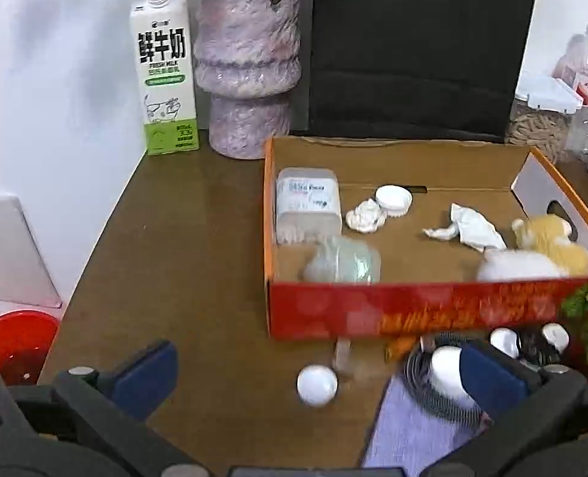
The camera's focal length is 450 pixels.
Q1. What's the depth of pixel (183, 337) in this frame? I need it in mm. No need to be exact.
A1. Roughly 365 millimeters

Q2. Depth estimate for pixel (121, 412), please. I need it in mm. No need to be exact.
A2. Roughly 78 millimeters

Q3. Find the distance between pixel (493, 187) and pixel (100, 213). I need it in mm. No need to be exact.
A3. Roughly 661 millimeters

